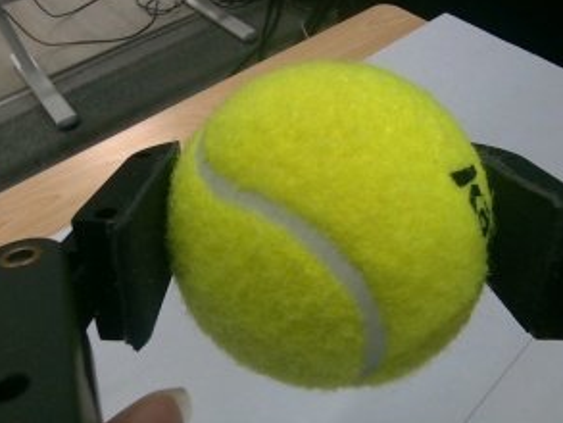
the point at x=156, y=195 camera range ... 3.6 inches
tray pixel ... no tray in this image
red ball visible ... no
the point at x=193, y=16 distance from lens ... 72.6 inches
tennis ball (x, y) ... x=329, y=220
